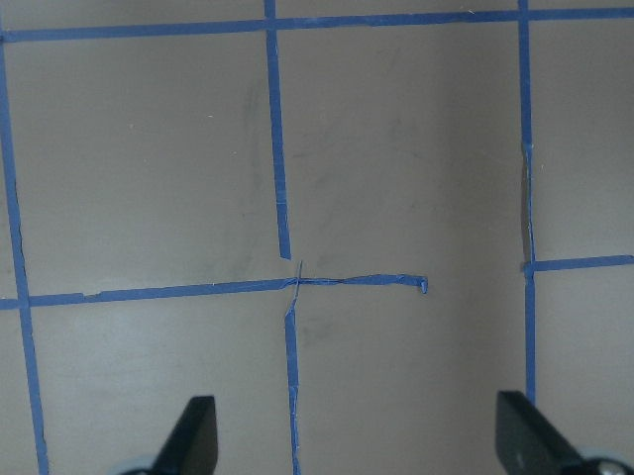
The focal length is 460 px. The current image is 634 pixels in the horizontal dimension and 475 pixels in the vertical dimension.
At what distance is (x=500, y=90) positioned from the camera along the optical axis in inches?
17.10

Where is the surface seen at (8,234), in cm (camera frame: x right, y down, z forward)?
(-28.4, -0.5, 42.0)

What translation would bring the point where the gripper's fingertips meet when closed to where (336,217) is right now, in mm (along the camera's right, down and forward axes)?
(5, -79, 276)

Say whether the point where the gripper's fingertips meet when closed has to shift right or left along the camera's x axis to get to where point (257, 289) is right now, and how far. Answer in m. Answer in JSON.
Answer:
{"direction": "left", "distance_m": 0.071}

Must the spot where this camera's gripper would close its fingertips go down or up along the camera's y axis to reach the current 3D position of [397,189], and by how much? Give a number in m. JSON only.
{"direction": "up", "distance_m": 0.105}

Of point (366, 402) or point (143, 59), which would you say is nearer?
point (143, 59)

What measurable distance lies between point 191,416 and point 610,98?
18.98 inches

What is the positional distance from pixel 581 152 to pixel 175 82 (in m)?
0.39

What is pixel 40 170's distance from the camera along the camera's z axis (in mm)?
416

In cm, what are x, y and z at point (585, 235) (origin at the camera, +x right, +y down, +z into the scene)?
(26.4, -0.4, 45.3)

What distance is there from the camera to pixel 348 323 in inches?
17.61

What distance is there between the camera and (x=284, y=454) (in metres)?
0.46

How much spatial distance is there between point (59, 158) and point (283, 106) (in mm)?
209

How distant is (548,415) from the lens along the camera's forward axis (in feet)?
1.54

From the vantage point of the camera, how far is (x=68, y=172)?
0.42 m

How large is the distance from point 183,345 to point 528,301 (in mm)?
340

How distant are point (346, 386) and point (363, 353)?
1.45 inches

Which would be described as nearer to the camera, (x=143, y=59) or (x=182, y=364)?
(x=143, y=59)

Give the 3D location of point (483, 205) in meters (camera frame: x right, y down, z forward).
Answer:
(0.160, -0.033, 0.444)

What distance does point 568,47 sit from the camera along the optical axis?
43.4 cm

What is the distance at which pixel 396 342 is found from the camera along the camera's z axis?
45.2 cm

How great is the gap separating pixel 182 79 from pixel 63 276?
213 mm

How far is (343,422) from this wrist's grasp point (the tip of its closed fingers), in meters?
0.32

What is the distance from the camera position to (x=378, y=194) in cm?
43.7

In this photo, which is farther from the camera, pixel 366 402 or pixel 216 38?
pixel 366 402
